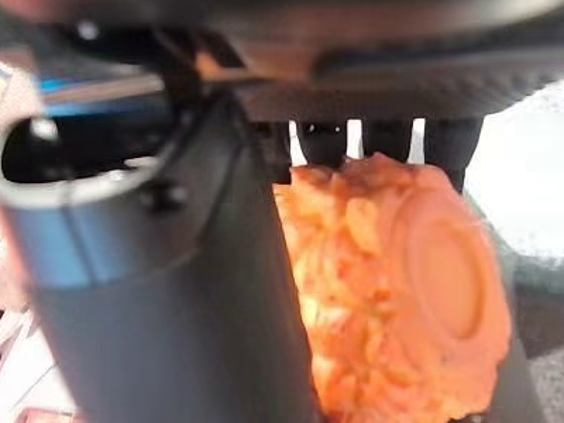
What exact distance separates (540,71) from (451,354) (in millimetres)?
69

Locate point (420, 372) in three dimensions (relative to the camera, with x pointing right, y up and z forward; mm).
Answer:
(33, -38, 94)

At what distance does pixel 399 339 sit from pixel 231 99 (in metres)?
0.065

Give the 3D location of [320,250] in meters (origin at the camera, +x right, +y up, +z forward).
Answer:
(0.009, -0.010, 0.103)

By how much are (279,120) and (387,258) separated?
4.0 cm

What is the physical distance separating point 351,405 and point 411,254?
0.039 m

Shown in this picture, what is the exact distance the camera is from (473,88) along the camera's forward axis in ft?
0.213

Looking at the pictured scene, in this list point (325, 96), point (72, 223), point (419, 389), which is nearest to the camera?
point (72, 223)

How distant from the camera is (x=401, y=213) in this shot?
102 millimetres

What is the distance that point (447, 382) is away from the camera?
0.316 ft

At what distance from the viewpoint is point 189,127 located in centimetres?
5.3

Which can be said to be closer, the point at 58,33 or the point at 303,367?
the point at 58,33

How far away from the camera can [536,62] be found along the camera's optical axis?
0.180 ft

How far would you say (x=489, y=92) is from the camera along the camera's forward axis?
6.7 cm

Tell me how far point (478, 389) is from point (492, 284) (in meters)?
0.030

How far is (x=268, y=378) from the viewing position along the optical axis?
6.4 centimetres

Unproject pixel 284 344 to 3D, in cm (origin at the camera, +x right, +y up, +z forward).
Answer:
(0.0, -2.1, 6.7)

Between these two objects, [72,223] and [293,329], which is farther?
[293,329]

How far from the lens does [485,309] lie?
108 mm

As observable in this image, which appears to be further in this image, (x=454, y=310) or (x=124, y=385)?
(x=454, y=310)

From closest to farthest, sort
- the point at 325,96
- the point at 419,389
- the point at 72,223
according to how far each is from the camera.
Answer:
1. the point at 72,223
2. the point at 325,96
3. the point at 419,389

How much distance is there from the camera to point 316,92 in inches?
2.71

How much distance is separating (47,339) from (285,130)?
0.079 m
